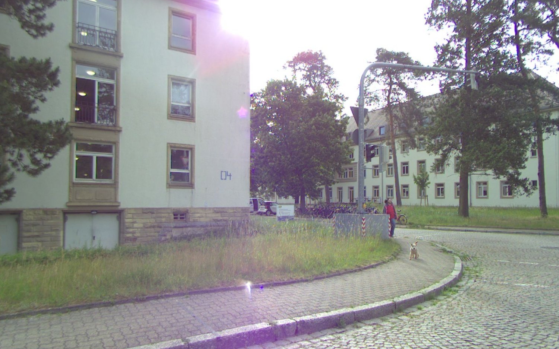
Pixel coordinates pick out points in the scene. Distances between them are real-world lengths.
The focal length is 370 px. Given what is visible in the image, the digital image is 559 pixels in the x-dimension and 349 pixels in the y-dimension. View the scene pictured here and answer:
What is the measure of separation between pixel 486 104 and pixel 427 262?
68.8 feet

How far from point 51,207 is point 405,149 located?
54.2 metres

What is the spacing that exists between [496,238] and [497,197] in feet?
127

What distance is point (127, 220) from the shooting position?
17.4 metres

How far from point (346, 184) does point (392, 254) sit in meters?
61.4

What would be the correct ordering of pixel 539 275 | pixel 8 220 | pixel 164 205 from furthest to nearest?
pixel 164 205, pixel 8 220, pixel 539 275

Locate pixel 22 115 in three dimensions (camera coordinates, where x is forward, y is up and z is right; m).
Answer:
(12.79, 2.09, -9.35)

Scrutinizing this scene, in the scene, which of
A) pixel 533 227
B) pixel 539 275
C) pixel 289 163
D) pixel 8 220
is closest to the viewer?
pixel 539 275

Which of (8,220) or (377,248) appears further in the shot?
(8,220)

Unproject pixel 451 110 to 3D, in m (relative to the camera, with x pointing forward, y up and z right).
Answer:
(24.40, 3.88, 10.88)

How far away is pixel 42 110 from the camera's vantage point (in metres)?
15.6

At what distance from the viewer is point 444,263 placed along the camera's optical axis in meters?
9.06

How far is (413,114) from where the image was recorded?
46.9 metres

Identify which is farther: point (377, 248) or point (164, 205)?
point (164, 205)

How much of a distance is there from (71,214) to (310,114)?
26.0 meters

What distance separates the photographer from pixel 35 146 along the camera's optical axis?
36.2 feet

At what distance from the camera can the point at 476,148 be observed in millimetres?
23030

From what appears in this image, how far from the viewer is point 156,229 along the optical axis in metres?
18.1

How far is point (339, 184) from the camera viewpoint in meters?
72.6

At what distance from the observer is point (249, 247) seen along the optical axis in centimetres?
762

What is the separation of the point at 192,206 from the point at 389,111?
35.0 meters

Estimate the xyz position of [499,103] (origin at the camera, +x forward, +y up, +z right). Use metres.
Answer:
(23.59, 4.14, 13.35)
